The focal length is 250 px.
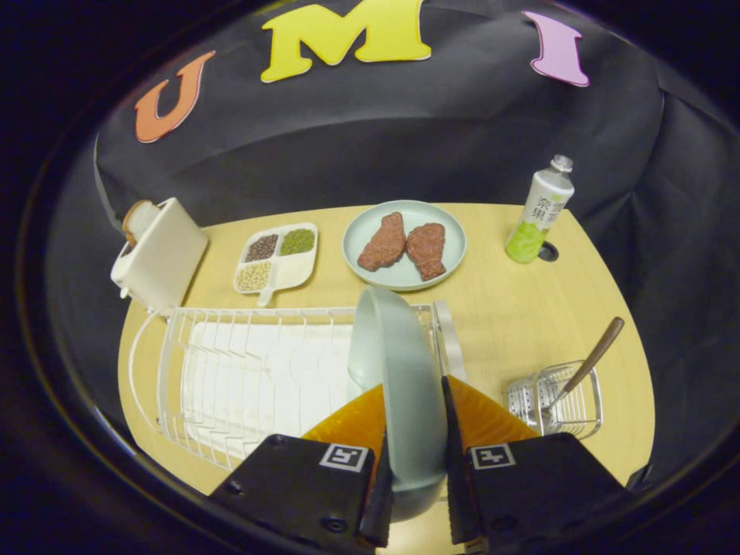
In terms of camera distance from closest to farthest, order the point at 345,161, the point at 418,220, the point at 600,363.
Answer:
the point at 600,363 < the point at 418,220 < the point at 345,161

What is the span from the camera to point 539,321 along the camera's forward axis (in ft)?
0.986

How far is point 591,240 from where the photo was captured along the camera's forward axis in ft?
2.186

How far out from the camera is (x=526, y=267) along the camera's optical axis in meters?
0.371

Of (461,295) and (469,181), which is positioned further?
(469,181)

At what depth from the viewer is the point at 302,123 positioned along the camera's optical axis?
41.9 cm

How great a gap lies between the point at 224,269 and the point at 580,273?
70.7 centimetres

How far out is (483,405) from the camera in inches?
3.60

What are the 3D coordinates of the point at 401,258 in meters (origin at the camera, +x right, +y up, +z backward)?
(0.052, 0.036, -0.411)

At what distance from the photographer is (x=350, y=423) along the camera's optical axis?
0.089 meters

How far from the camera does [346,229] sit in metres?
0.440

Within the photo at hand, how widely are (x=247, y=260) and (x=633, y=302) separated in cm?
112.6

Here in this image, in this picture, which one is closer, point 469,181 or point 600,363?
point 600,363

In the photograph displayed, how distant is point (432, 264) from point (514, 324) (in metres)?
0.165

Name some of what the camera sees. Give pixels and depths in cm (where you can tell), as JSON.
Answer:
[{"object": "dish rack", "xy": [245, 369], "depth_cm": 30.5}, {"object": "plate", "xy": [403, 378]}]

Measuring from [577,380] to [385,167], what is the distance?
57.9 cm

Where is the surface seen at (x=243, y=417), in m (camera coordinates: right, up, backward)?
(-0.192, -0.214, -0.255)

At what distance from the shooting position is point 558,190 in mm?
236
